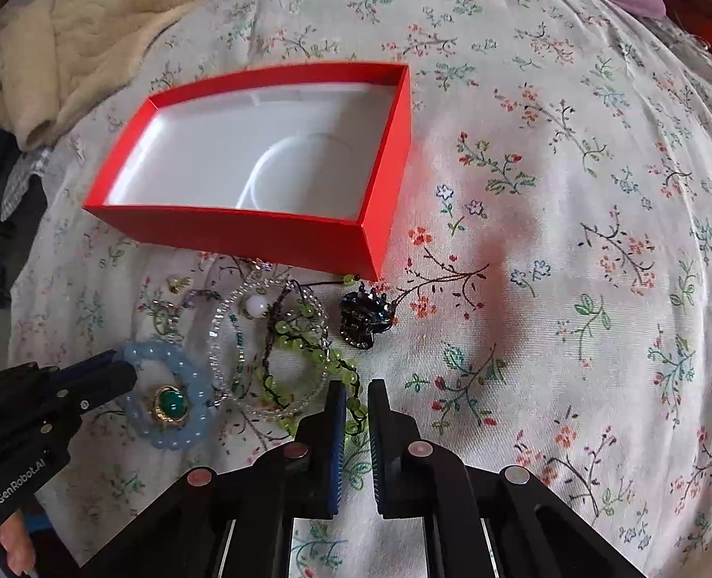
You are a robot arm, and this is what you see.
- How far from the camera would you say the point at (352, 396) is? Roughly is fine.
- 5 in.
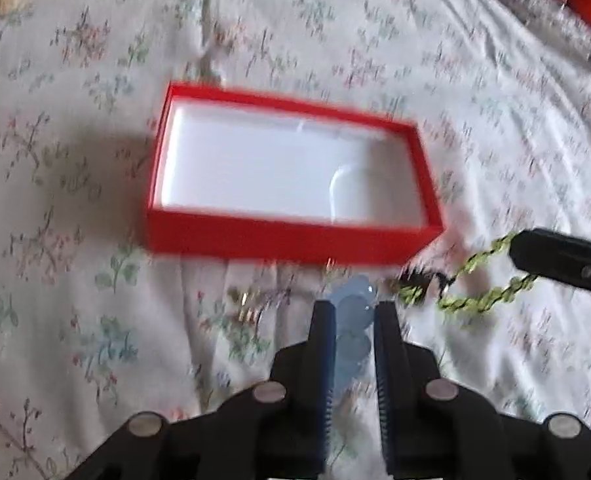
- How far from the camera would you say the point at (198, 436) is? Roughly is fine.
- 3 in.
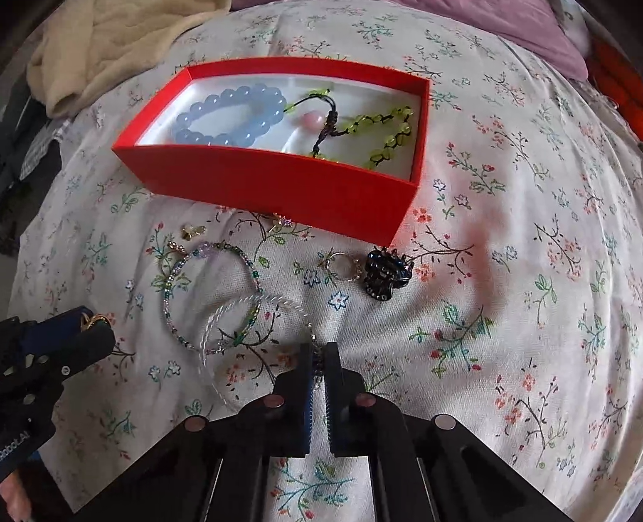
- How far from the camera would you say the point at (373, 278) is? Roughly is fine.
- 5 in.
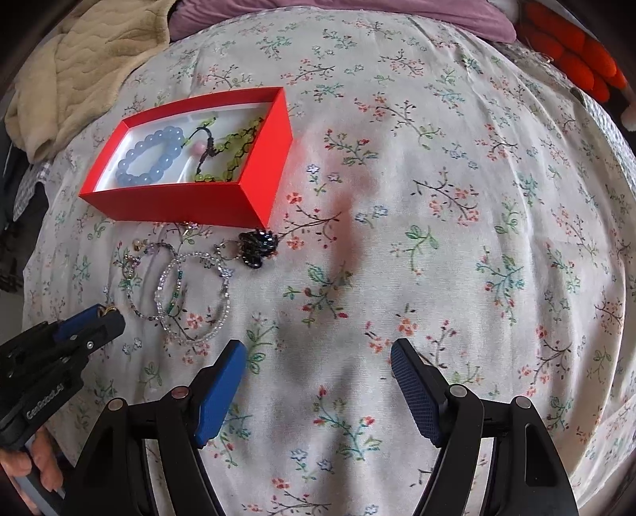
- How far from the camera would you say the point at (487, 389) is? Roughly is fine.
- 5 in.
